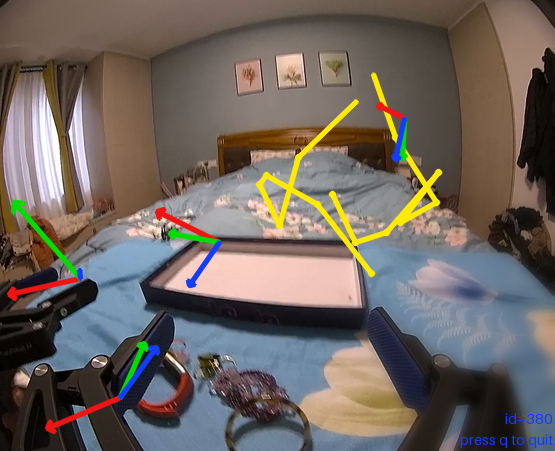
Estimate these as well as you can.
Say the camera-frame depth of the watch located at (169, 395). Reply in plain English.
The depth is 0.16 m.

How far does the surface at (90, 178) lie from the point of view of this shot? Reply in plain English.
About 2.12 m from the camera.

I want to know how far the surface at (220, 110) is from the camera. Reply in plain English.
Depth: 2.41 m.

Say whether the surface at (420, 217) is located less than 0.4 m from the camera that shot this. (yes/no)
no

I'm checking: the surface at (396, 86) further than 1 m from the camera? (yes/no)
yes

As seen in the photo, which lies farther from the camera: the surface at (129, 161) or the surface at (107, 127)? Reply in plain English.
Probably the surface at (129, 161).

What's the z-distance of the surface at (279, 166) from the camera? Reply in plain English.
I'd say 2.04 m.

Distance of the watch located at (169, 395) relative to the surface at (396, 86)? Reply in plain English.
Estimated: 2.69 m.

